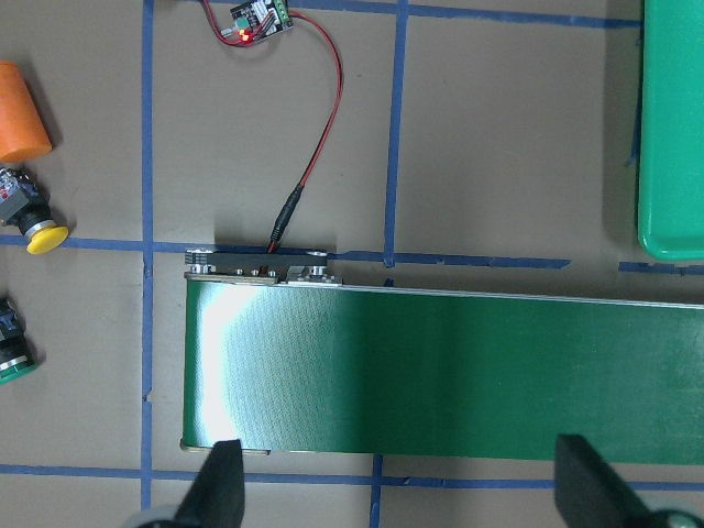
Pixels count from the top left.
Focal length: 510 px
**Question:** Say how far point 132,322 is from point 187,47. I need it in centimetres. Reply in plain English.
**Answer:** Straight line: 27.4 centimetres.

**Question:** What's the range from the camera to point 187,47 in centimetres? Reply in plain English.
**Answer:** 48.5 centimetres, roughly.

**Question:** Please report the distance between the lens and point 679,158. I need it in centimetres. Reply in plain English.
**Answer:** I'd estimate 50.9 centimetres.

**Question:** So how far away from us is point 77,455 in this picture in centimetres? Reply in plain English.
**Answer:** About 52.5 centimetres.

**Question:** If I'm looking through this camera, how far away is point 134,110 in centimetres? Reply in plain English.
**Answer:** I'd say 49.0 centimetres.

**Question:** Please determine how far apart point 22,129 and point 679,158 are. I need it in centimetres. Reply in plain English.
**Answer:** My estimate is 62.3 centimetres.

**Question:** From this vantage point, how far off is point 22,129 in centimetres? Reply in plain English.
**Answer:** Looks like 45.2 centimetres.

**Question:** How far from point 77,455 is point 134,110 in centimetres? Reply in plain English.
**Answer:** Approximately 35.5 centimetres.

